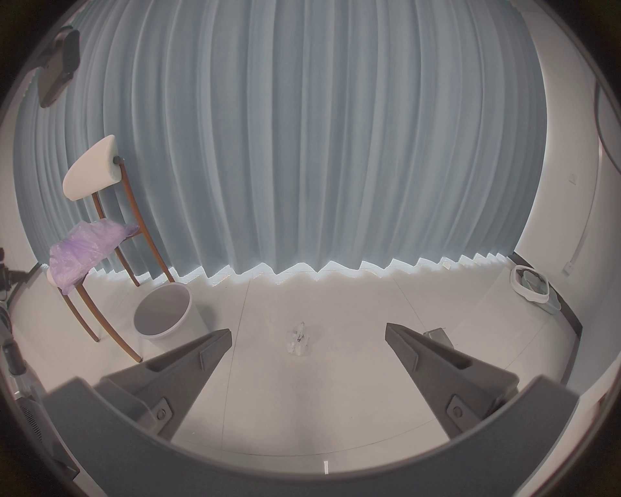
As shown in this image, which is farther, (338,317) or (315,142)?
(338,317)

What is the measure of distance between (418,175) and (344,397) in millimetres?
921

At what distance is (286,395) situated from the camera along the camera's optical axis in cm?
41.7

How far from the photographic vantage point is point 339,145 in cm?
59.5

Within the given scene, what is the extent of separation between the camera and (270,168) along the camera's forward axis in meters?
0.577

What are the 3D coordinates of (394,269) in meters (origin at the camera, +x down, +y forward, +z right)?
(0.119, 0.942, 0.509)

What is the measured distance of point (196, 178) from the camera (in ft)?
2.010

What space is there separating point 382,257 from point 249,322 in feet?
2.454

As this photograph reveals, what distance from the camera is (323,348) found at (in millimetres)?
561

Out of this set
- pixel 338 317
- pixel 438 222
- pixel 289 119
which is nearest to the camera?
pixel 289 119

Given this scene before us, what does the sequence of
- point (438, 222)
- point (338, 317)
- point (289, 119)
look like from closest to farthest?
point (289, 119) → point (338, 317) → point (438, 222)

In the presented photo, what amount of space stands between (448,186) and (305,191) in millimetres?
736

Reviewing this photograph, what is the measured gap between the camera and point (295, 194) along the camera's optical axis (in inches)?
28.66

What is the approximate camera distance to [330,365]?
50.8cm

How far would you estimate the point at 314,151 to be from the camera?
606mm

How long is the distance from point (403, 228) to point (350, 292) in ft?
1.422

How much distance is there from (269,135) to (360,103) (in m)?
0.367

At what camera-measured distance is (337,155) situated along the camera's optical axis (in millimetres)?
612

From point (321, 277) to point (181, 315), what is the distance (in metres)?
0.686

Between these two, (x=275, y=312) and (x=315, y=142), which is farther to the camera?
(x=275, y=312)

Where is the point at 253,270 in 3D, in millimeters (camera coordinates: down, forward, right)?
(119, 933, -327)

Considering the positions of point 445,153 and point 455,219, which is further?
point 455,219

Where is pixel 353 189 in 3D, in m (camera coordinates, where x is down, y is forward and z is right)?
(-0.264, 0.705, 0.191)
